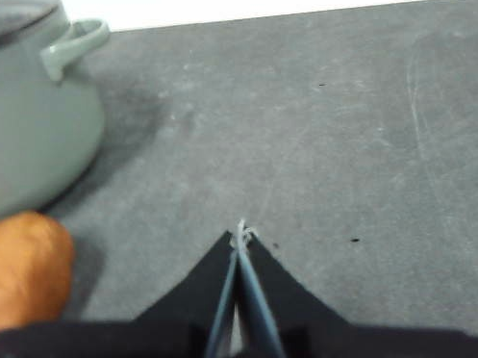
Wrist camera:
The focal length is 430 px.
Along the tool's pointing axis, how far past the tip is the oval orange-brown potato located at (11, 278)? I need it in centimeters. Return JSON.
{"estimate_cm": 9.0}
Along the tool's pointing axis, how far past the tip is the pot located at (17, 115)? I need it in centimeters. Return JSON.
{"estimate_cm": 18.1}
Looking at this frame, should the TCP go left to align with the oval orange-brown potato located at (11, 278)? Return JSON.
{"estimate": true}
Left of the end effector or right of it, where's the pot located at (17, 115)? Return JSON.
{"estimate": "left"}
